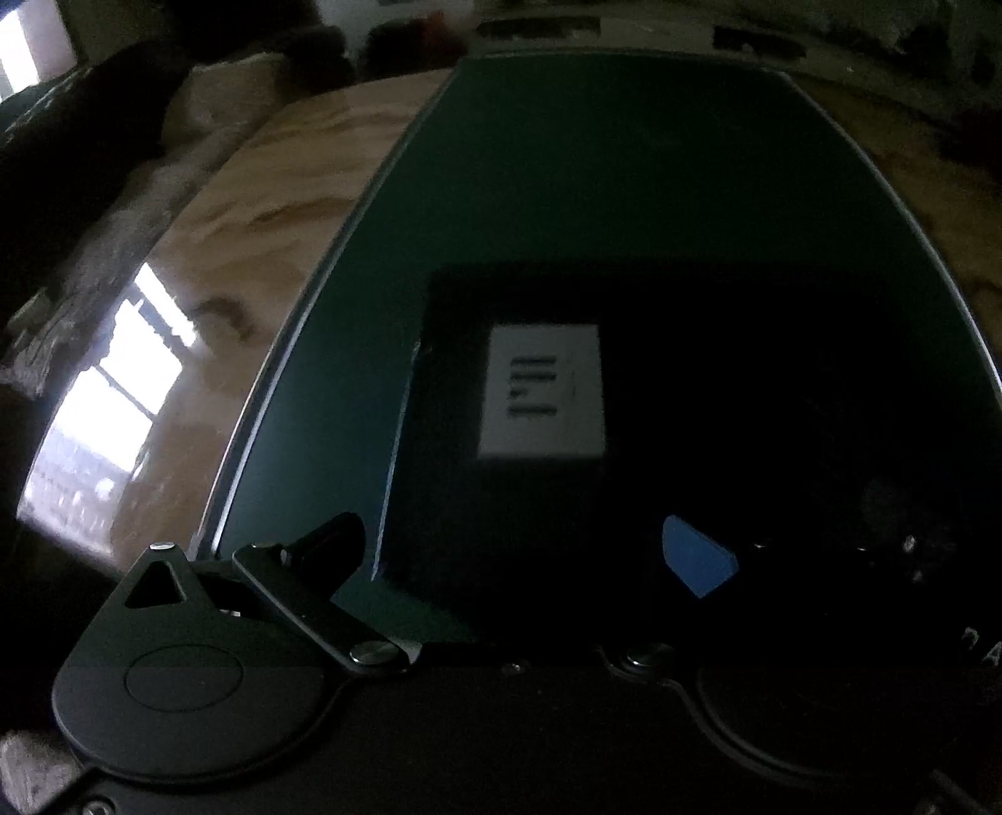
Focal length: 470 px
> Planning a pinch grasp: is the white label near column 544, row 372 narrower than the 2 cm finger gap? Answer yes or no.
No.
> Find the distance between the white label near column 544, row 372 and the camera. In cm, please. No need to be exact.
20 cm.
